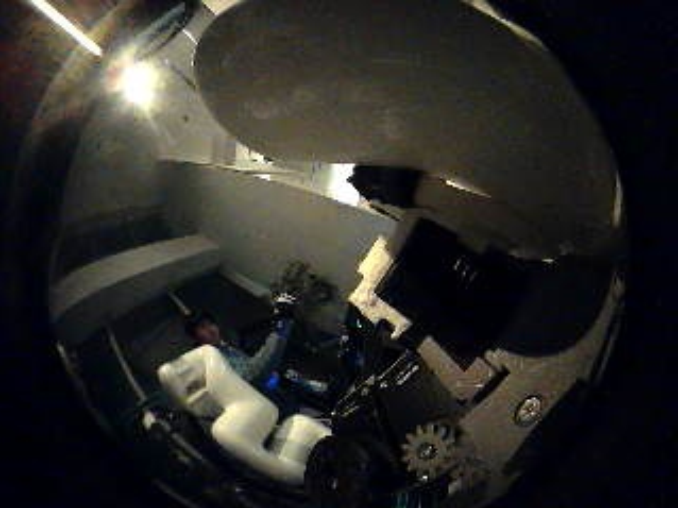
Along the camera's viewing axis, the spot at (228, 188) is 1.96 meters out.
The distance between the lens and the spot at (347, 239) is 1.89 meters.
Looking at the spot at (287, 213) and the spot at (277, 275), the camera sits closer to the spot at (287, 213).
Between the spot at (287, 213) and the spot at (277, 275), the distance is 1.00 meters.
